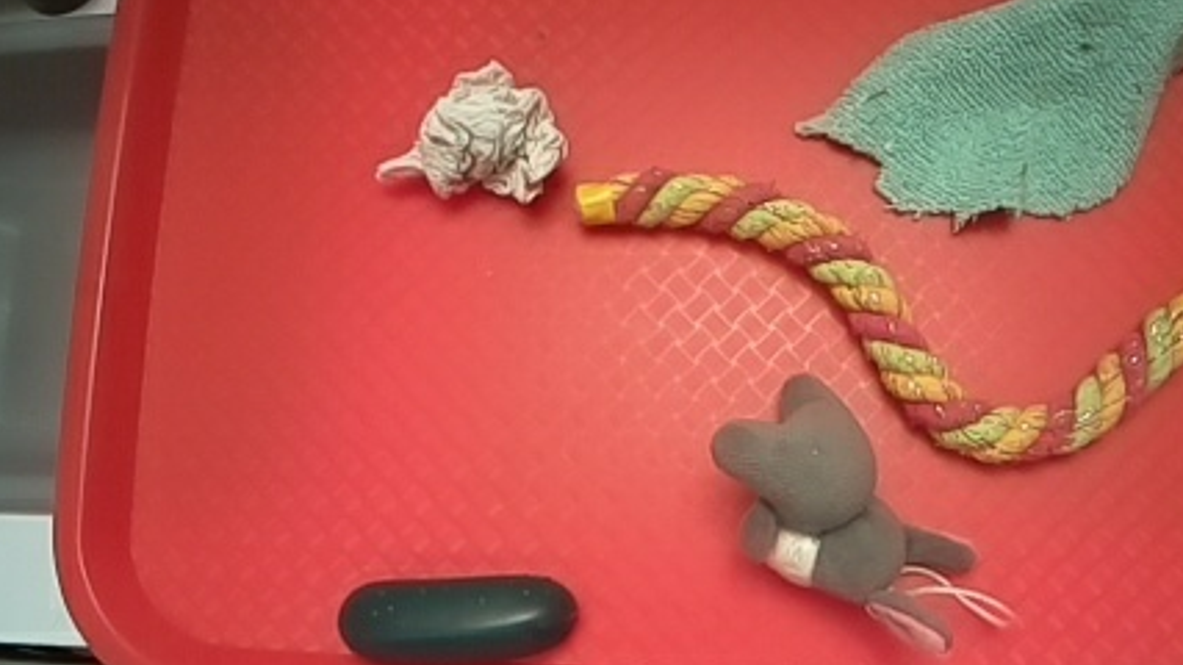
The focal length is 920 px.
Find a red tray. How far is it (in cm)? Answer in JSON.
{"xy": [153, 397], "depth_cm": 28.0}
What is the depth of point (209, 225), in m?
0.284
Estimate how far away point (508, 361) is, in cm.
27.8
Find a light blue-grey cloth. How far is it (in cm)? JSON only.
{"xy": [1043, 67], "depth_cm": 26.8}
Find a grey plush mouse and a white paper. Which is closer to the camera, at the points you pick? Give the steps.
Grey plush mouse: at (818, 505), depth ≈ 23.5 cm
White paper: at (483, 139), depth ≈ 26.2 cm
Compare the depths: 23.5 < 26.2
Answer: grey plush mouse
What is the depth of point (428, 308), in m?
0.280
